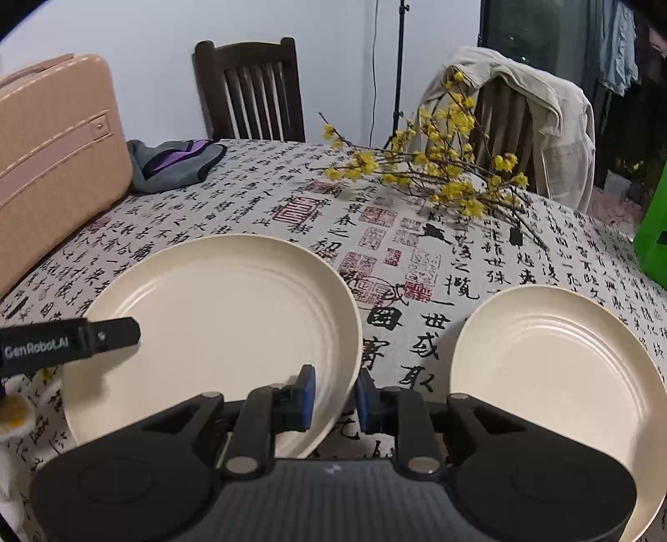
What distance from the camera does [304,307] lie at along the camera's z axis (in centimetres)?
19.0

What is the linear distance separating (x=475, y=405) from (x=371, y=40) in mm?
1703

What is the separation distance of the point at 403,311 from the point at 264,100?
2.762 feet

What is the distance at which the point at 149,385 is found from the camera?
0.496 ft

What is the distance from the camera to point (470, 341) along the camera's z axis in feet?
0.564

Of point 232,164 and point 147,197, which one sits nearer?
point 147,197

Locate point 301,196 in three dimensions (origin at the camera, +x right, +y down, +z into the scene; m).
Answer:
(-0.039, -0.122, 0.347)

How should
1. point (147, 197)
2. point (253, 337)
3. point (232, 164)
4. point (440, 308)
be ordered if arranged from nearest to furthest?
point (253, 337)
point (440, 308)
point (147, 197)
point (232, 164)

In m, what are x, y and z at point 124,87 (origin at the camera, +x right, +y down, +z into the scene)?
(-0.414, -0.422, 0.394)

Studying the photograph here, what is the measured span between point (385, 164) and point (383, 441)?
37.3 centimetres

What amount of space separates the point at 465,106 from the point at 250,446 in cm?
31.7

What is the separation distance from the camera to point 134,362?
159 millimetres

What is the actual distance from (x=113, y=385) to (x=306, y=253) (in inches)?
5.90

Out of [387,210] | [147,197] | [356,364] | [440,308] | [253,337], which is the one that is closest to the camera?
[356,364]

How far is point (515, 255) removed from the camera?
10.87 inches

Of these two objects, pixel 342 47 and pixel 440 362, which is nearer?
pixel 440 362

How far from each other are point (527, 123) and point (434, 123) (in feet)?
2.571

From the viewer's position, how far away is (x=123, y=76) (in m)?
0.376

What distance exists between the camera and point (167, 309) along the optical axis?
0.620 ft

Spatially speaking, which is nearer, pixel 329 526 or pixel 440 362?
pixel 329 526

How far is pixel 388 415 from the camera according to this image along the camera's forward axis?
0.094 metres

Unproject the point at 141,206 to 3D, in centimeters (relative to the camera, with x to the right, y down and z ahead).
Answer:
(-26.7, -13.1, 35.5)

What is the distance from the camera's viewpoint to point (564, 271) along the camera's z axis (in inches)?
10.32
